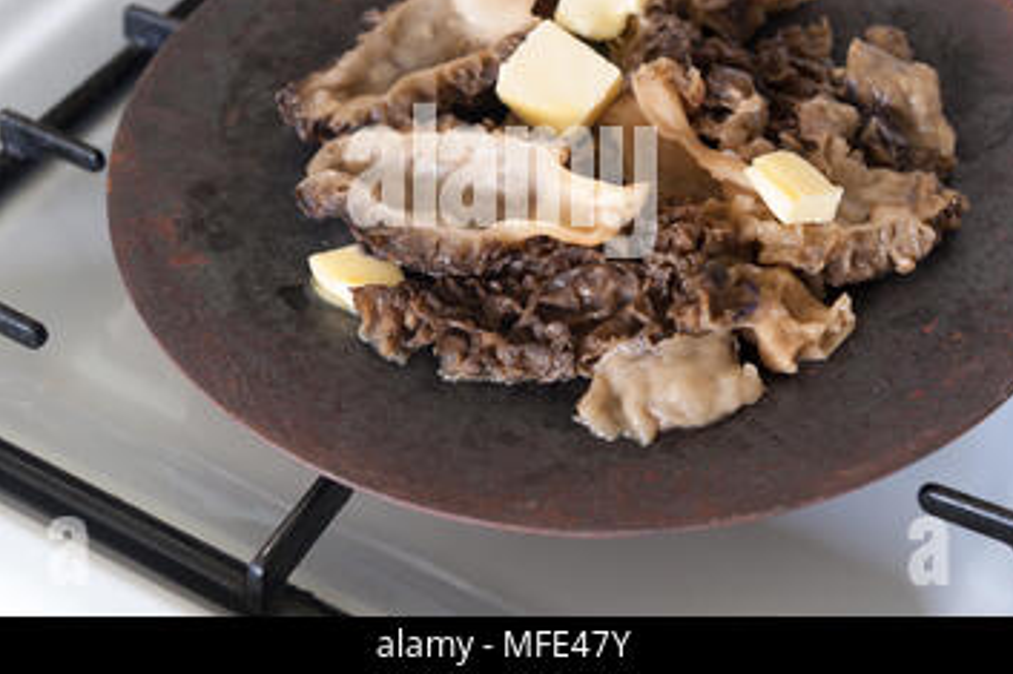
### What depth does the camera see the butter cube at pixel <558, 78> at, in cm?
About 54.0 cm from the camera.

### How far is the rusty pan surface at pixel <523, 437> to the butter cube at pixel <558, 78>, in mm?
Somewhere around 93 mm.

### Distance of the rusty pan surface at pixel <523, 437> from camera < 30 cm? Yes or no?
No

